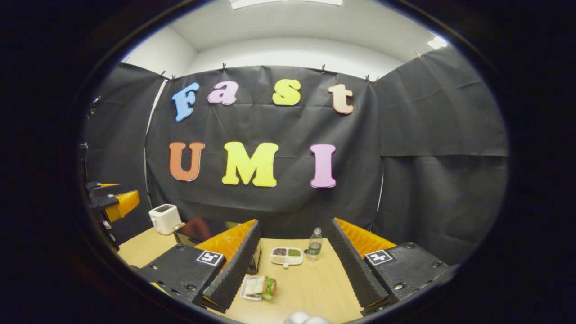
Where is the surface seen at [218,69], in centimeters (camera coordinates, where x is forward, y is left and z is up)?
(83.9, 59.1, 89.2)

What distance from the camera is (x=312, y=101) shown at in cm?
92.0

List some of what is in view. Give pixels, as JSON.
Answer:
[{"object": "light wooden table", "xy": [310, 288]}]

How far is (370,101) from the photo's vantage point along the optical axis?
91.1cm

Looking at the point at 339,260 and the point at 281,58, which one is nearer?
the point at 339,260

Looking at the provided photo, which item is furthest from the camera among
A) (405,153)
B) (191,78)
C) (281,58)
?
(281,58)

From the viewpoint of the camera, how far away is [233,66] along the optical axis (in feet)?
2.953

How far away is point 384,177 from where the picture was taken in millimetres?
833

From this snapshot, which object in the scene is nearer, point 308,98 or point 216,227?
point 216,227

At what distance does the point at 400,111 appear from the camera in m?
0.656

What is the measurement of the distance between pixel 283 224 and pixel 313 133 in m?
0.697

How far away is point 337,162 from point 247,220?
72.8 centimetres

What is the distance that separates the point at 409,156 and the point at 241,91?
119.9 cm

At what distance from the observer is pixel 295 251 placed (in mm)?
615

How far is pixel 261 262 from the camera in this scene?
0.526 meters

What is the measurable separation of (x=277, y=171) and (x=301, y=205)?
0.288m

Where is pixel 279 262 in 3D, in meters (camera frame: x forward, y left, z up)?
(0.522, 0.047, -0.504)

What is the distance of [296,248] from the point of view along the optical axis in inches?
25.28
